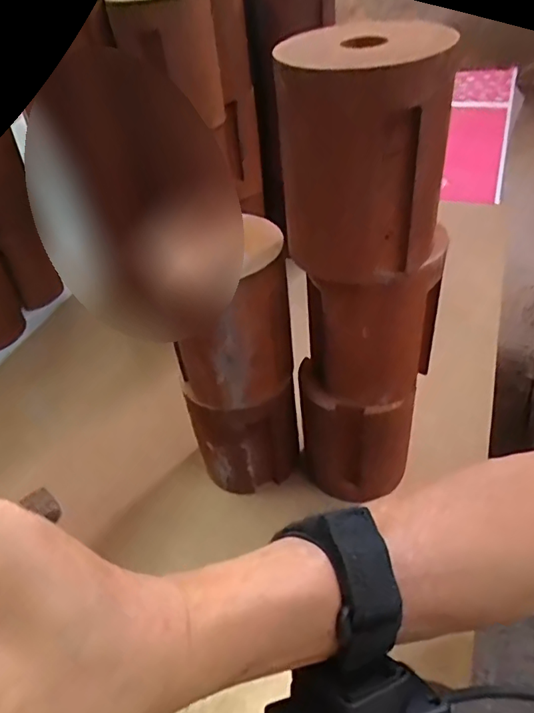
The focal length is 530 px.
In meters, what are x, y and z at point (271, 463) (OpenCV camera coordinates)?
(0.003, 0.081, 0.400)

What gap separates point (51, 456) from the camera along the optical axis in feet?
1.54

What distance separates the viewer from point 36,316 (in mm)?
612

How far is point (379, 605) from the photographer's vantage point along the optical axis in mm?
194

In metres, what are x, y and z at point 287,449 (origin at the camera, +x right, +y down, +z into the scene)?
(0.016, 0.072, 0.409)

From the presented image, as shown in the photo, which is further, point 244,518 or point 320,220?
point 244,518

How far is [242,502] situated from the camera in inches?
16.11

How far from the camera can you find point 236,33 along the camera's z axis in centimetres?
46.5

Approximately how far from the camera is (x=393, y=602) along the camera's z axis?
7.79 inches

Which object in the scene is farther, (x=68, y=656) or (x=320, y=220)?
(x=320, y=220)

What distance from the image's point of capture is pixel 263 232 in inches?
12.32

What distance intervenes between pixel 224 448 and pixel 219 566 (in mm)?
182

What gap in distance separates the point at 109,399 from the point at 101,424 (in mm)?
26

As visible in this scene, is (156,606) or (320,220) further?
(320,220)

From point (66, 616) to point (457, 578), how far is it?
0.15 metres

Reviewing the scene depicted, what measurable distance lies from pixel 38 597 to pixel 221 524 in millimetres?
280

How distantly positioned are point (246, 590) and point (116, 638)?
0.172 ft

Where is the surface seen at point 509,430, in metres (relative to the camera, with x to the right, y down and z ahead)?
(0.692, 0.210, 1.499)

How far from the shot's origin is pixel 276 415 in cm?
36.5

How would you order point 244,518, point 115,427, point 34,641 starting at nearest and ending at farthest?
point 34,641, point 244,518, point 115,427

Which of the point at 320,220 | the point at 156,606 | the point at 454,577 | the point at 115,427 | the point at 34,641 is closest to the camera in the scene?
the point at 34,641

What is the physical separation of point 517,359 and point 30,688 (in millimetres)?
1591

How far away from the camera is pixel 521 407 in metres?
1.47
